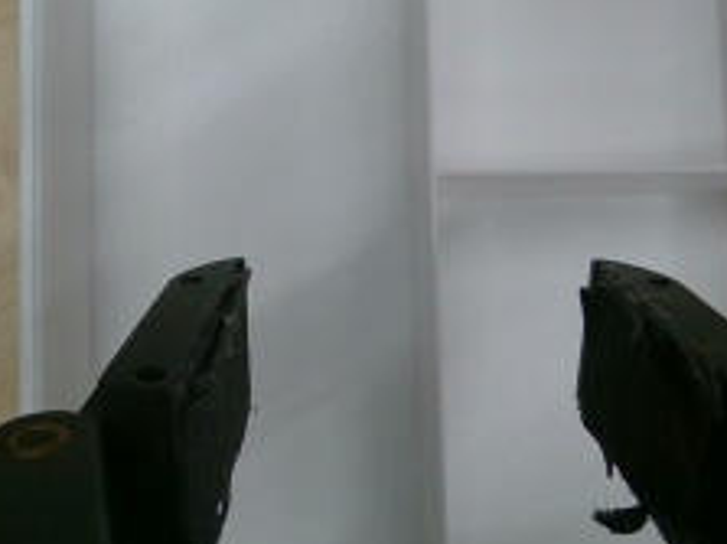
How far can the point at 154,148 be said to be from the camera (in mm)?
161

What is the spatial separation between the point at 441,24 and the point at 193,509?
128 millimetres

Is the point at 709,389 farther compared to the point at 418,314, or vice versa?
the point at 418,314

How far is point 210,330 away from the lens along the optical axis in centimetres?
8.7

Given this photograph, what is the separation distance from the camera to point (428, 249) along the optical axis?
152 millimetres

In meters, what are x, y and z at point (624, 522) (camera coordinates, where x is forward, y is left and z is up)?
(0.161, -0.060, -0.057)

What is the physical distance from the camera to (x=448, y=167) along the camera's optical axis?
0.538 ft

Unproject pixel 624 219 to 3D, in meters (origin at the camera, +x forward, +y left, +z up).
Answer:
(0.165, -0.061, 0.012)

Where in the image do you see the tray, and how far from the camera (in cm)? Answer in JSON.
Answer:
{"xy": [60, 135], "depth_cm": 16.0}

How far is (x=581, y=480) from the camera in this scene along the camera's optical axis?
161mm

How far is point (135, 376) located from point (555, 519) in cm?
11.9

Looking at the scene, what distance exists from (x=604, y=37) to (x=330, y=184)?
0.241ft

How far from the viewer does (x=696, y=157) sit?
16.7 centimetres

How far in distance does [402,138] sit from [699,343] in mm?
98

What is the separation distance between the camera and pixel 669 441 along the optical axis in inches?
3.18

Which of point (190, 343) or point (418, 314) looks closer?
point (190, 343)

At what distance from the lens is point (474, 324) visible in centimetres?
16.2
